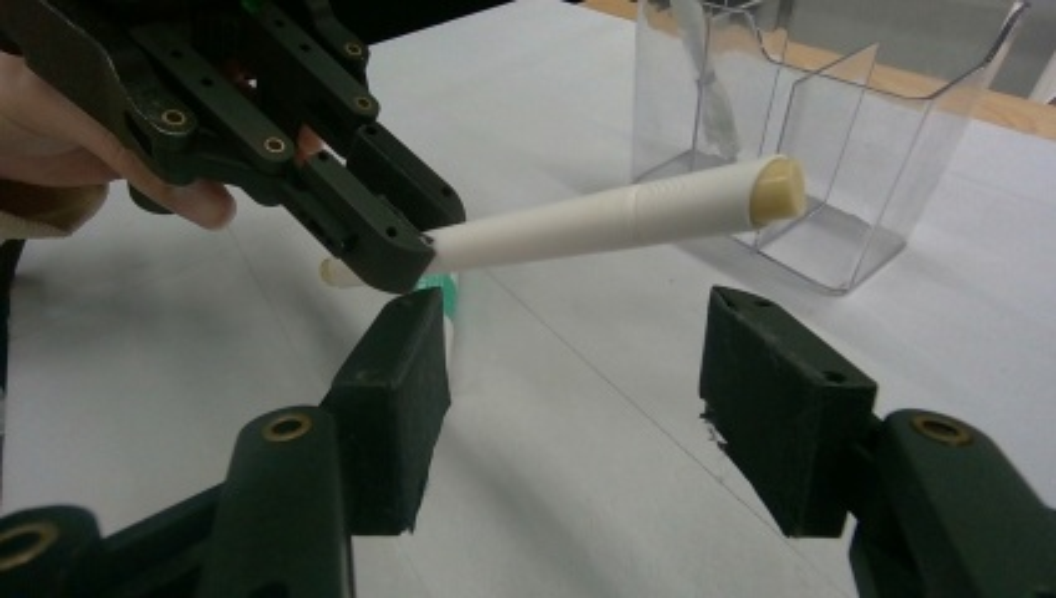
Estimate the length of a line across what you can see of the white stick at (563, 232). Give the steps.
True size ≈ 8.6 cm
Endpoints: (434, 258), (800, 185)
Size in pixels = √((800 - 434)² + (258 - 185)²) = 373 px
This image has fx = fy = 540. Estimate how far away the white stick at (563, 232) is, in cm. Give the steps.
Distance from the camera = focal length × true size / size in pixels = 540 × 8.6 / 373 = 12.5 cm
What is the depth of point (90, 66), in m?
0.127
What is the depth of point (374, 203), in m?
0.140
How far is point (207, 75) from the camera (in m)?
0.136
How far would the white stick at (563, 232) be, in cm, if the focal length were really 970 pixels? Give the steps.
Distance from the camera = focal length × true size / size in pixels = 970 × 8.6 / 373 = 22.4 cm
